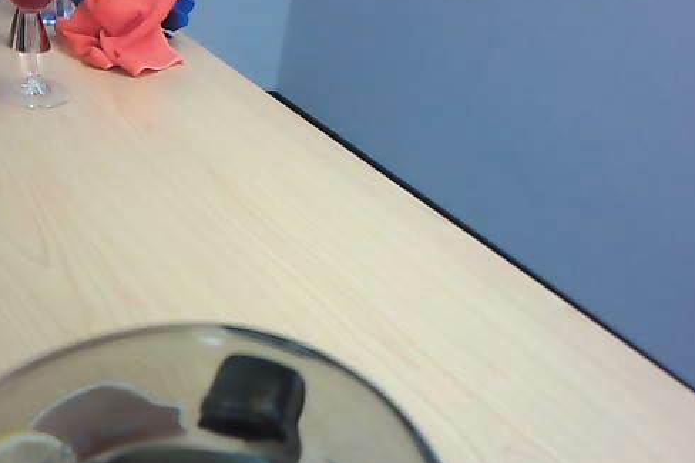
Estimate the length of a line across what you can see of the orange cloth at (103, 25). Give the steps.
Real size ~ 14.3 cm
Opposite edges: (58, 33), (166, 15)
Size in pixels = sqrt((166 - 58)**2 + (33 - 15)**2) = 109 px
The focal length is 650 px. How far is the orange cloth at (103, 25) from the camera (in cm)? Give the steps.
Distance from the camera = focal length * real size / size in pixels = 650 * 14.3 / 109 = 85.3 cm
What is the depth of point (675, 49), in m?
1.37
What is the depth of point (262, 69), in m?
2.66
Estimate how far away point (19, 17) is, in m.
0.78
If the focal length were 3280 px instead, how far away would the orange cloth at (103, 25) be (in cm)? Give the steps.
Distance from the camera = focal length * real size / size in pixels = 3280 * 14.3 / 109 = 430.3 cm
